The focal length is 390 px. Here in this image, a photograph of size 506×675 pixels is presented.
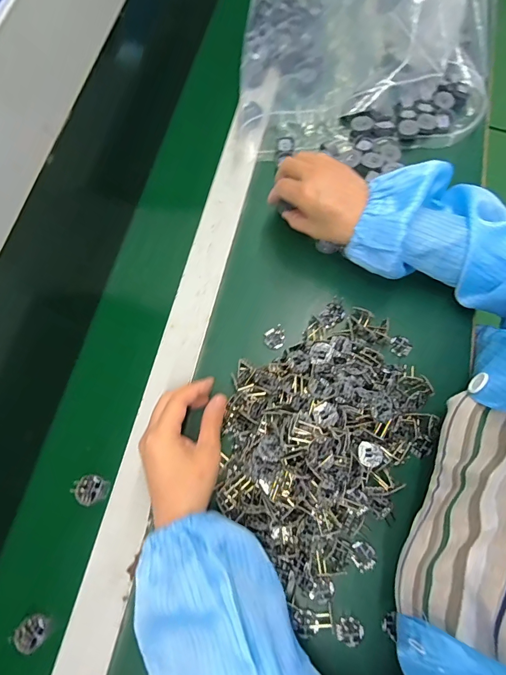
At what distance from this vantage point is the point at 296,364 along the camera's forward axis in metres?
0.408

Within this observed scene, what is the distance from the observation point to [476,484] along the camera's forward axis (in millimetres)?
280

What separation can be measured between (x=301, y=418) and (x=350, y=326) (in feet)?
0.394

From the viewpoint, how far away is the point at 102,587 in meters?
0.364

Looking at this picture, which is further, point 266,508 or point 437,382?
point 437,382

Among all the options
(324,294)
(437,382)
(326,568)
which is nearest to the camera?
(326,568)

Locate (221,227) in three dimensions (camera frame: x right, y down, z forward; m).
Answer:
(-0.041, -0.141, 0.497)

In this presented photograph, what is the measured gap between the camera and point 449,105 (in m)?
0.528

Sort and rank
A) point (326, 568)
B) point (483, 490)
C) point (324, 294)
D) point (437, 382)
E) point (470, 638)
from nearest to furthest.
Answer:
point (470, 638), point (483, 490), point (326, 568), point (437, 382), point (324, 294)

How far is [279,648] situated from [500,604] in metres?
0.162

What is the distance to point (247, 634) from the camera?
276 mm

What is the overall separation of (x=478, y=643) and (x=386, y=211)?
33.4 cm

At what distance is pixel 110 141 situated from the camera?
2.069ft

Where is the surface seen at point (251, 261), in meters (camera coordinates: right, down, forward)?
(-0.002, -0.103, 0.528)

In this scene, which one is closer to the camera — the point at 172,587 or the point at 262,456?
the point at 172,587

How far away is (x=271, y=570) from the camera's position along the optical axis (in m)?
0.330

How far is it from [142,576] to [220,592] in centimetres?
7.2

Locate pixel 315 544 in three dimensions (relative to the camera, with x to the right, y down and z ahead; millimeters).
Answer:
(60, 197, 370)

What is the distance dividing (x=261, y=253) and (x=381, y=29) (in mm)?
411

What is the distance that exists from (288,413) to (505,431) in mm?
186

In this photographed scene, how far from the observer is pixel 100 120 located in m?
0.631

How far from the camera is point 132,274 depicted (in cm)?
51.8

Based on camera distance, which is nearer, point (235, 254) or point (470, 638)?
point (470, 638)
